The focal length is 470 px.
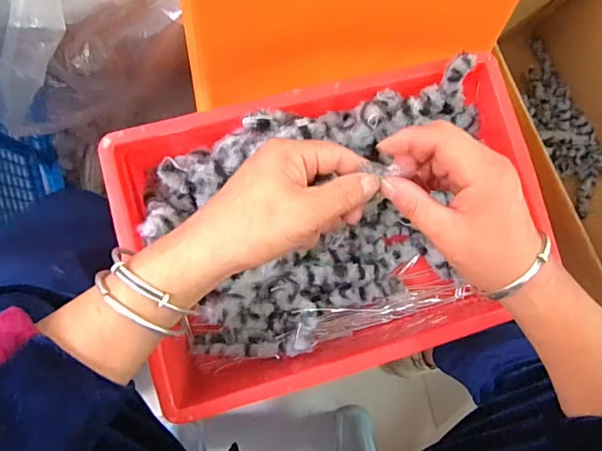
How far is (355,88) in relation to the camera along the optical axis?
416 mm

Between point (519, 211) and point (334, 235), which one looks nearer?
point (519, 211)

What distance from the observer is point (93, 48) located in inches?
20.23

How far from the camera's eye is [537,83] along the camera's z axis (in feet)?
2.68

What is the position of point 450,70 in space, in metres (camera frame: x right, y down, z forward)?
(0.133, -0.138, 0.407)

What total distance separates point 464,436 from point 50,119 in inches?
23.28

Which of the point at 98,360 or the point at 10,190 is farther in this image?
the point at 10,190

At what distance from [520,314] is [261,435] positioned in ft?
1.99

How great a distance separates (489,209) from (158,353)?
10.81 inches

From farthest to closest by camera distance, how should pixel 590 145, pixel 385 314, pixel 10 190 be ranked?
pixel 590 145 > pixel 10 190 > pixel 385 314

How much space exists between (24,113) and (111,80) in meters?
0.10

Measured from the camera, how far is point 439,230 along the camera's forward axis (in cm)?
30.0

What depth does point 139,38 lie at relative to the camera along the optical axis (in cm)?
51.9

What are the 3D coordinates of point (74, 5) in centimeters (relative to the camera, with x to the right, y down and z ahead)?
(-22.8, -22.2, 48.8)

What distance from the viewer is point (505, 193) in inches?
10.97

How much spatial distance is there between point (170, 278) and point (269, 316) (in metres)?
0.19

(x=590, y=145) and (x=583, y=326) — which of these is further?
(x=590, y=145)

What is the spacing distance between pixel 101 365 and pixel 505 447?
377 millimetres

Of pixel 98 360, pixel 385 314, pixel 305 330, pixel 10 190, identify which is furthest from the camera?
pixel 10 190

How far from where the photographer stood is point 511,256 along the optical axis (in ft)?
0.95

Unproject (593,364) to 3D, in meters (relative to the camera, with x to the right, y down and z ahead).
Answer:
(0.193, 0.092, 0.295)

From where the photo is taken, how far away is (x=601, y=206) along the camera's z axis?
88.6cm

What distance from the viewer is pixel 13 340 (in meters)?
0.26
